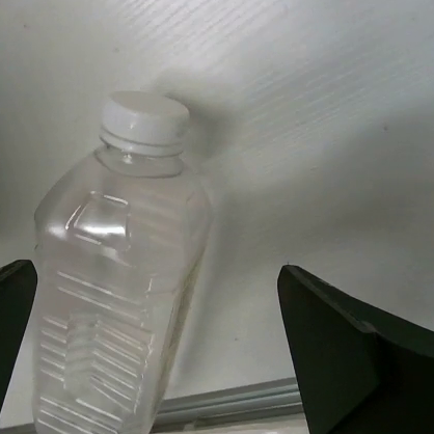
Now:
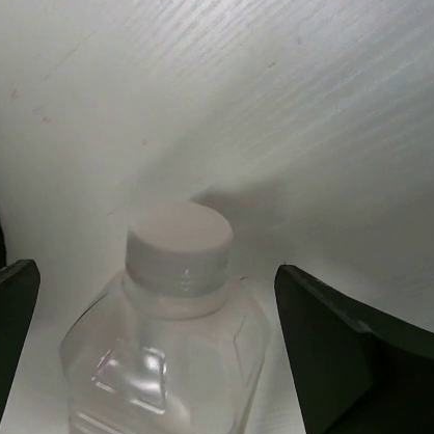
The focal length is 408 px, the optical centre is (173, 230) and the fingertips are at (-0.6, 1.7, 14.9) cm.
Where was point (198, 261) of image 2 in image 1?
[161, 124]
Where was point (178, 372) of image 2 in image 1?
[140, 217]
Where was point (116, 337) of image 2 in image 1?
[90, 192]
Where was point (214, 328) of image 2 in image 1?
[171, 187]
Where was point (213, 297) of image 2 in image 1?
[171, 162]
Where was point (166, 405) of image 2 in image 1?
[130, 244]
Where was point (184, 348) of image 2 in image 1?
[146, 199]
